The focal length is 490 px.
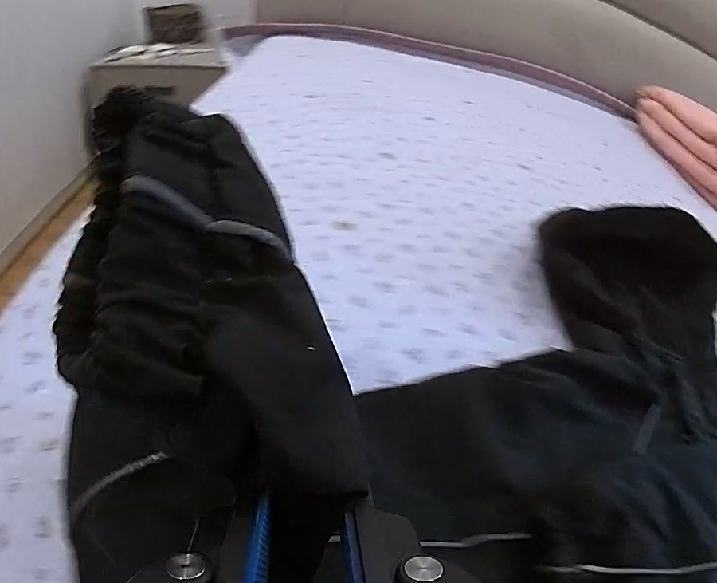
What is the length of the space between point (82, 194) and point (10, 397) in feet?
4.503

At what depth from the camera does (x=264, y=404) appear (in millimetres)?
88

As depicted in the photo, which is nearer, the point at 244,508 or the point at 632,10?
the point at 244,508

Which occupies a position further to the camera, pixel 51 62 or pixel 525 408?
pixel 51 62

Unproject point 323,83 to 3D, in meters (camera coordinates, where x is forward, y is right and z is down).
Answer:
(0.951, -0.066, -0.433)

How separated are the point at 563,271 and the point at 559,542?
0.993 feet

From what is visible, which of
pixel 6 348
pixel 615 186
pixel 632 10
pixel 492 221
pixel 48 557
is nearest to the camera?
pixel 48 557

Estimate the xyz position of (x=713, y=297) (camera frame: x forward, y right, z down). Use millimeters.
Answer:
(475, 427, -5)

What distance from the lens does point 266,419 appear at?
87 mm

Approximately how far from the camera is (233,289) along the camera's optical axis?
0.098m

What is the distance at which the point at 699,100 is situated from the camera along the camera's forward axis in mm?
1352

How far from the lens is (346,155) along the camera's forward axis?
69.2 centimetres

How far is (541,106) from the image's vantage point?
117.7 cm

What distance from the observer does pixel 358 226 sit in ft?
1.791

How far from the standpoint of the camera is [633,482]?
0.289 metres

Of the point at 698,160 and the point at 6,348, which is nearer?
the point at 6,348

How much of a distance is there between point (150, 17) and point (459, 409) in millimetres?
1679

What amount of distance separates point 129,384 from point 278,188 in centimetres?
51.9

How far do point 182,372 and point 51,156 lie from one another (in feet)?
4.936

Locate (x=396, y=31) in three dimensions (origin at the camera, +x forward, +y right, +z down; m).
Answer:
(1.294, 0.124, -0.763)

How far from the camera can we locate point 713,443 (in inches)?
13.88

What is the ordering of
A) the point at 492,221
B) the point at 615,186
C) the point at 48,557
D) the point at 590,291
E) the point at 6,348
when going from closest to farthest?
the point at 48,557 → the point at 6,348 → the point at 590,291 → the point at 492,221 → the point at 615,186

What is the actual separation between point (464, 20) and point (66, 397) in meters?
1.407
